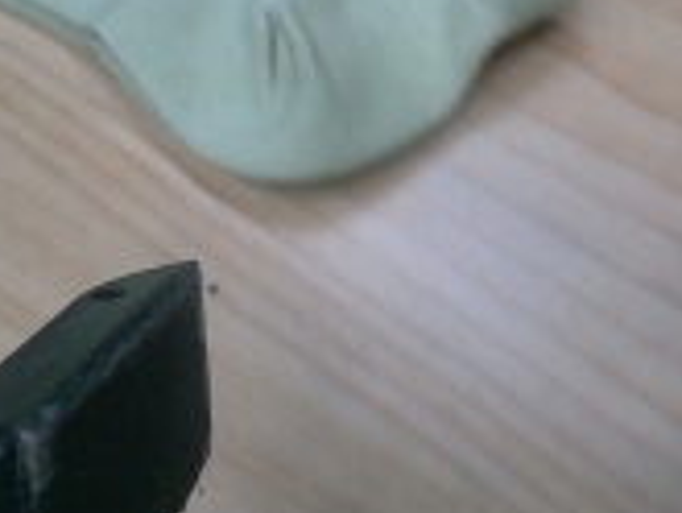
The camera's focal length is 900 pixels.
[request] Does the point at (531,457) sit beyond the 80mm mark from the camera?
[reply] yes
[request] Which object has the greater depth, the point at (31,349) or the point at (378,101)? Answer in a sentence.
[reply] Of the pair the point at (31,349) and the point at (378,101), the one farther out is the point at (378,101).
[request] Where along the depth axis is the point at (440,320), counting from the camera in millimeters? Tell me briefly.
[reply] The point at (440,320) sits 131mm from the camera.
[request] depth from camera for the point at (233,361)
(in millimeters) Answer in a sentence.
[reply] The image puts the point at (233,361) at a depth of 134mm.
